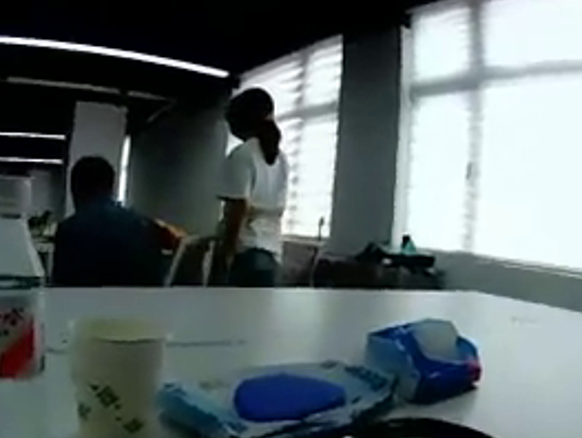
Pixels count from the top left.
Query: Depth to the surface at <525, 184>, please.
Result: 2.56 metres
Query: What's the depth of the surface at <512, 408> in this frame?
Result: 0.44 metres
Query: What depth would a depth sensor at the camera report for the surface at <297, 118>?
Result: 4.48 metres
